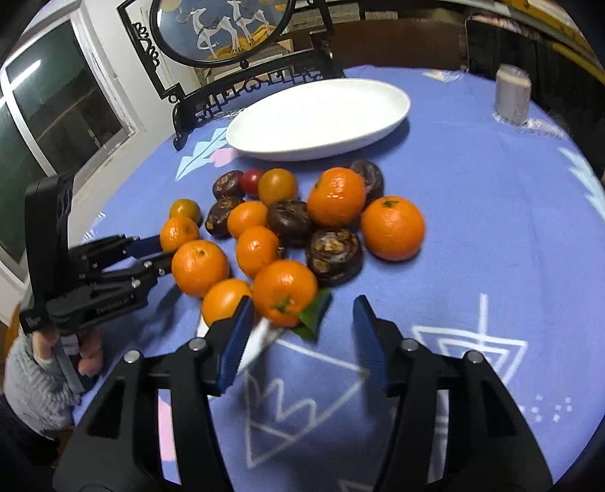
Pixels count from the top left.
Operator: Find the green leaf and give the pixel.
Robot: x=314, y=312
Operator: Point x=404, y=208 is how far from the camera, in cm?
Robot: It's about 13.6 centimeters away.
